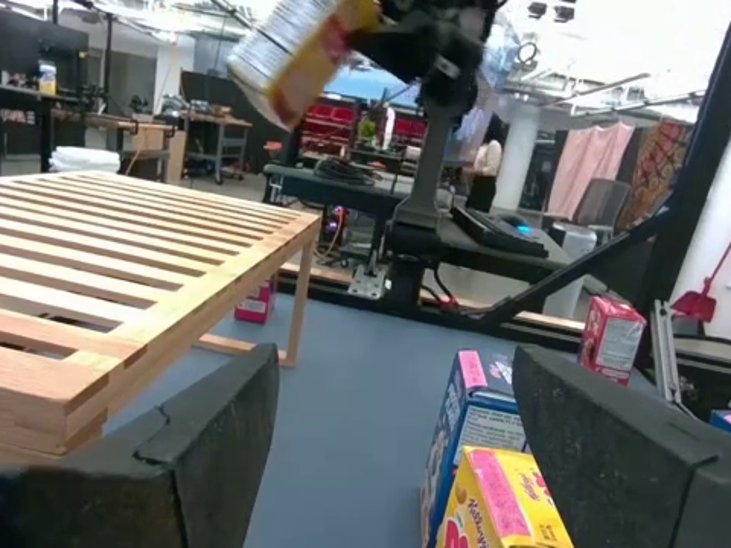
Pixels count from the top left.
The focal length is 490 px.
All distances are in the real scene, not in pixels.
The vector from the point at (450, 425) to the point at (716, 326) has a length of 4.37 m.
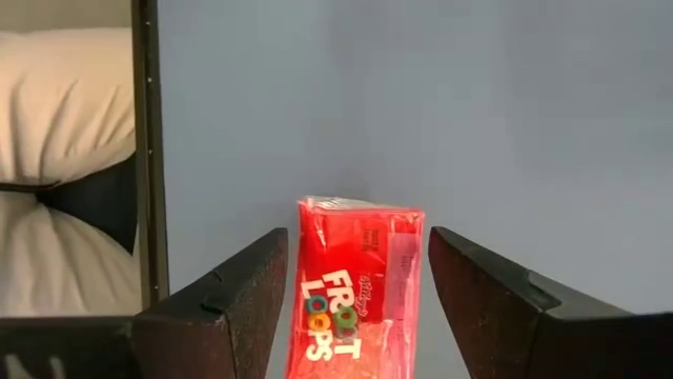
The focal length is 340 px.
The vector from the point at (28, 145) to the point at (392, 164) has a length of 0.46 m.
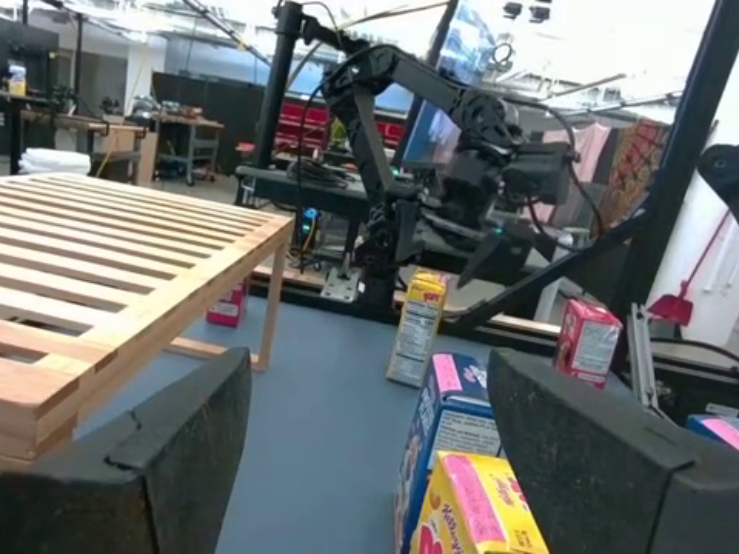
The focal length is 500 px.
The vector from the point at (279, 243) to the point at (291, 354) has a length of 0.18 m.
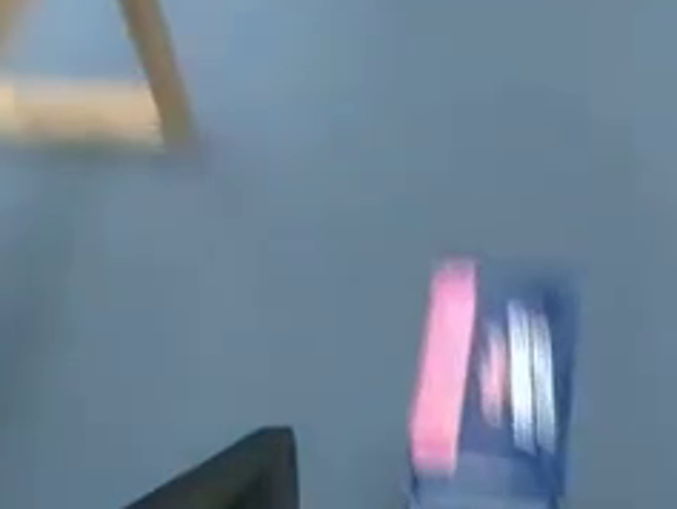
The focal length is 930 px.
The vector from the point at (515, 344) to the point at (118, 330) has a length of 0.22 m.
